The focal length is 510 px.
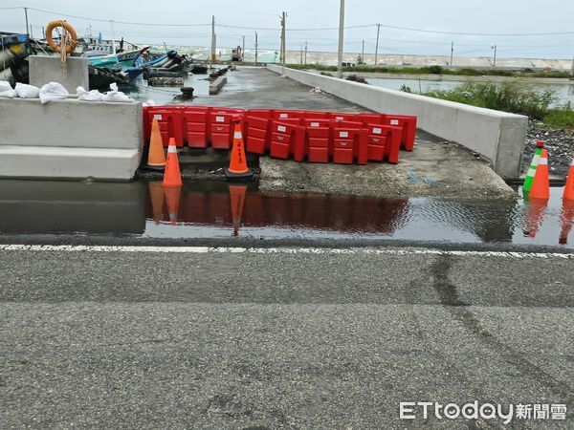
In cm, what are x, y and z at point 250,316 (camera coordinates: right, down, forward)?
(-28, 78, 390)

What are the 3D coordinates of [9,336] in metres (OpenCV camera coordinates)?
(-1.93, 0.85, 3.51)

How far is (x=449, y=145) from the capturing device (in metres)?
10.4

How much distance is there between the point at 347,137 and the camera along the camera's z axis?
8828 millimetres

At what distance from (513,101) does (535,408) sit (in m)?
16.9

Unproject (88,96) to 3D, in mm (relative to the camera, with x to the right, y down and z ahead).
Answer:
(-3343, -2006, 8523)

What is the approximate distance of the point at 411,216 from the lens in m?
6.92

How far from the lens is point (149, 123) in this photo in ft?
30.6

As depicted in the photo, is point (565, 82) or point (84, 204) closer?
point (84, 204)

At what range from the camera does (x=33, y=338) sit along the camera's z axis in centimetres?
349

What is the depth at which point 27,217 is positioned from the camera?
6258mm

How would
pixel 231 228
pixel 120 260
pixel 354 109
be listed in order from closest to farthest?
1. pixel 120 260
2. pixel 231 228
3. pixel 354 109

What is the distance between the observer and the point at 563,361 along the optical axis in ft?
11.2

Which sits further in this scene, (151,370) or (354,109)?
(354,109)

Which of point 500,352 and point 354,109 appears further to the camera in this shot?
point 354,109

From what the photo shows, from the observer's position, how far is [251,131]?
9039 mm

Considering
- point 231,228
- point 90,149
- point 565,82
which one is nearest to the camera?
point 231,228

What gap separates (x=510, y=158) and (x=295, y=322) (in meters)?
6.80

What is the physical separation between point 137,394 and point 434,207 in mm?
5528

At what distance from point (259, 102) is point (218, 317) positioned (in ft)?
55.4

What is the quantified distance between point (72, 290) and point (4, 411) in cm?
160

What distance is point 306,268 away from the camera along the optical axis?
16.3ft

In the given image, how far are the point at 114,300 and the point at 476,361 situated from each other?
2.79 metres
